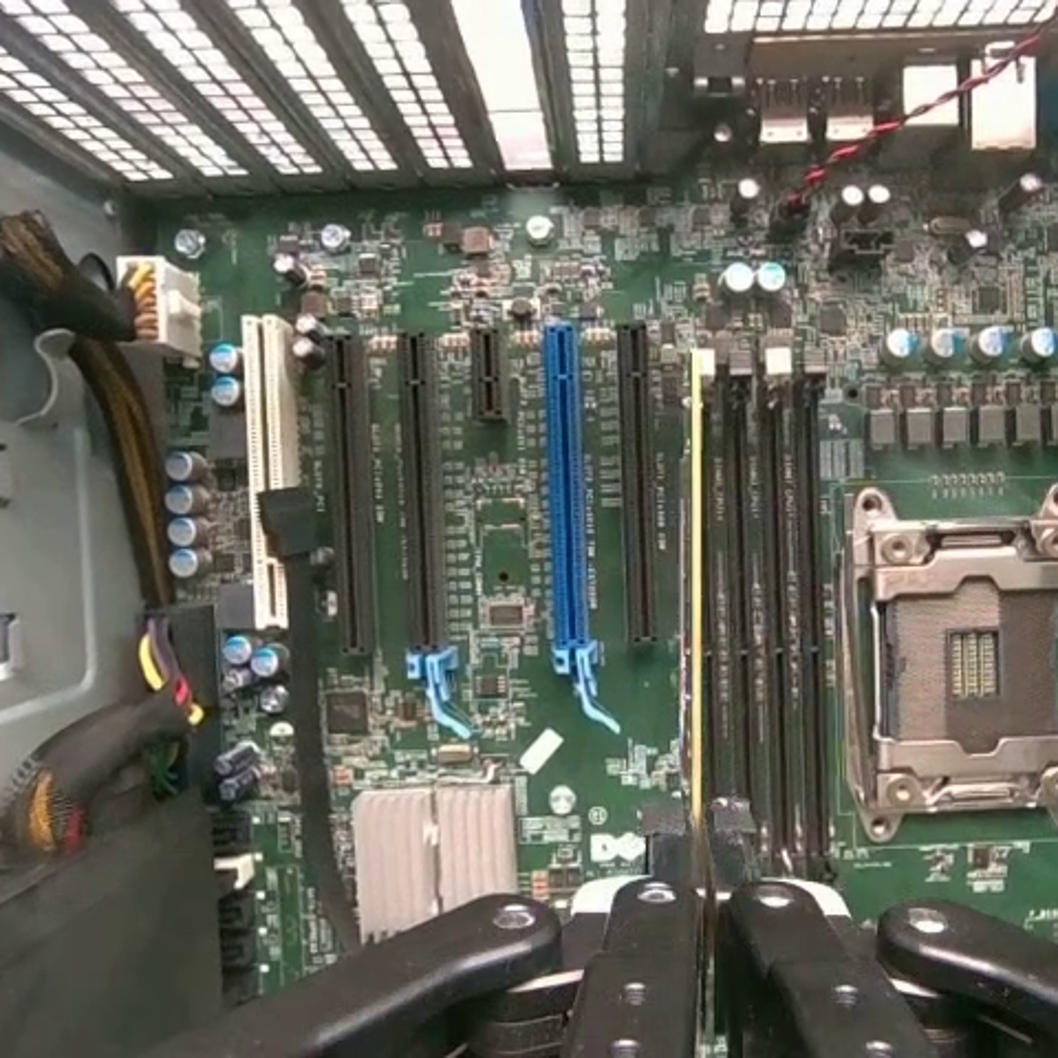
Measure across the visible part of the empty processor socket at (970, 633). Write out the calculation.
True size: about 8.3 cm
Edge pixels: (966, 521), (977, 810)
Apparent size = sqrt((977 - 966)^2 + (810 - 521)^2) = 289 px
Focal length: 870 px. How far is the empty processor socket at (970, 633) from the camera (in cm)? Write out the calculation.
Depth = focal length * true size / apparent size = 870 * 8.3 / 289 = 25.0 cm
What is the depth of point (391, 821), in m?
0.24
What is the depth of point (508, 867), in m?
0.24
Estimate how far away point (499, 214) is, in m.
0.25
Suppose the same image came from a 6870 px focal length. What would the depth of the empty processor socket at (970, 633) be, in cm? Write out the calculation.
Depth = focal length * true size / apparent size = 6870 * 8.3 / 289 = 197.3 cm
